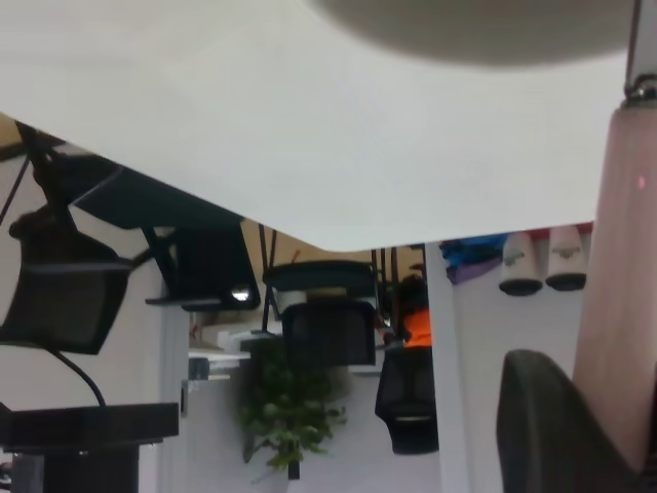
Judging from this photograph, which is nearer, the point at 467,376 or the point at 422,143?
the point at 422,143

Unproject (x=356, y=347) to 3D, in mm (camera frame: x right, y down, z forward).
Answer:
(85, 371, 2489)

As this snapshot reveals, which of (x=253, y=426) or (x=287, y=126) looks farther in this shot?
(x=253, y=426)

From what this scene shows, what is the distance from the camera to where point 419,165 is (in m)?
0.39

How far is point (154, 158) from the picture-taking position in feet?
1.25

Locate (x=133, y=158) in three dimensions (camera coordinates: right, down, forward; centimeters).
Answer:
(-12.1, -5.8, 38.1)

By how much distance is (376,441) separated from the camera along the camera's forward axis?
11.517 feet

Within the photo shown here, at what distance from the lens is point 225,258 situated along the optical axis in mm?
1684

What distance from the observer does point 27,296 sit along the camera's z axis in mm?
1425

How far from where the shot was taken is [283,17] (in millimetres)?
245

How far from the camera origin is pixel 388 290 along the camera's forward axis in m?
2.46

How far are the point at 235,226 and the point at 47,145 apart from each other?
1.627 ft

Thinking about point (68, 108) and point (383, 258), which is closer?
point (68, 108)

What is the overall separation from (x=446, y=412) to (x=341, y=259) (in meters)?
1.14

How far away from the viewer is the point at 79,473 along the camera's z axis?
427mm

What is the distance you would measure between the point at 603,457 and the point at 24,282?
1.52 metres

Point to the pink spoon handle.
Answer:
(616, 289)

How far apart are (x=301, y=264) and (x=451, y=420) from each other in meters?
1.13
